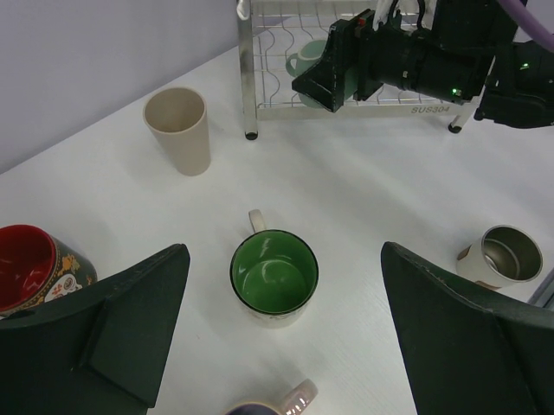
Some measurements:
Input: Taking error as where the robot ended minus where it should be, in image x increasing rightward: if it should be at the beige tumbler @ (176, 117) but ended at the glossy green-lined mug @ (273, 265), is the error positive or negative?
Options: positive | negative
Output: positive
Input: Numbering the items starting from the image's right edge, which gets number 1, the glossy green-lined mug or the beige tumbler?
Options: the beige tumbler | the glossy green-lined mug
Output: the glossy green-lined mug
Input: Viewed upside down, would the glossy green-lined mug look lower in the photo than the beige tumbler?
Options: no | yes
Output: no
